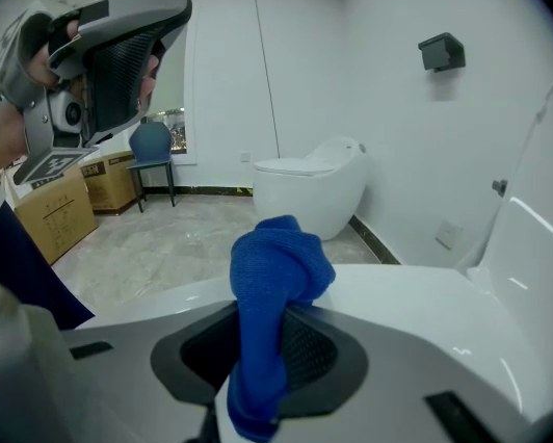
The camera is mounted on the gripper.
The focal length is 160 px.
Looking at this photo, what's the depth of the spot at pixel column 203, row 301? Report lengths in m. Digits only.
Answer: 0.108
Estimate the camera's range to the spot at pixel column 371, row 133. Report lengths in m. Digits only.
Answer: 0.920
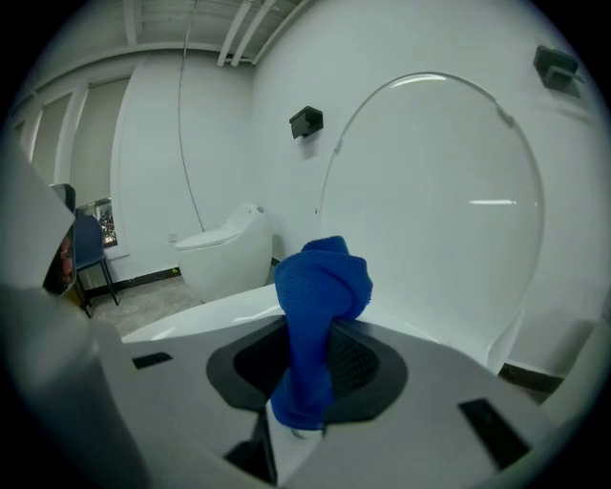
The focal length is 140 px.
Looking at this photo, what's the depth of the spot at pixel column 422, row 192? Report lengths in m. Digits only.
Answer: 0.162
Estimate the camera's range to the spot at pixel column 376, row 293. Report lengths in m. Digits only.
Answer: 0.219
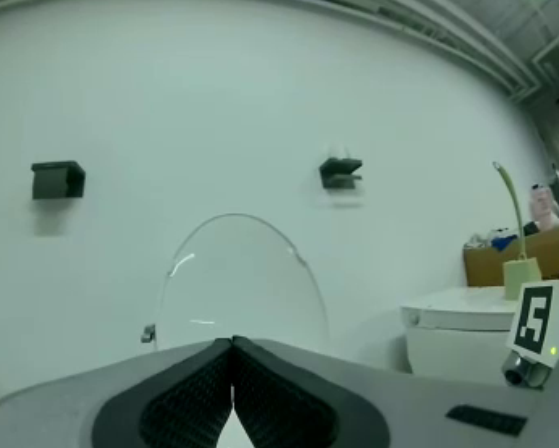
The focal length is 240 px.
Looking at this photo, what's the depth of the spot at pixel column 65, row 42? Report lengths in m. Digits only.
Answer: 0.786
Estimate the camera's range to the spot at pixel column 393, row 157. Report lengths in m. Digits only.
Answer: 1.280
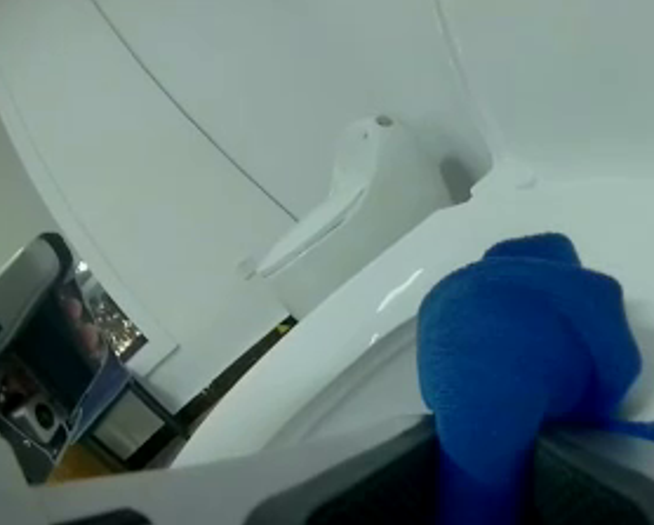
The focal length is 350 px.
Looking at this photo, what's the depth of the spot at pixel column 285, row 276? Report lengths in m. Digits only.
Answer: 1.038
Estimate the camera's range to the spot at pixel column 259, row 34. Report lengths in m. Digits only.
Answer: 1.613
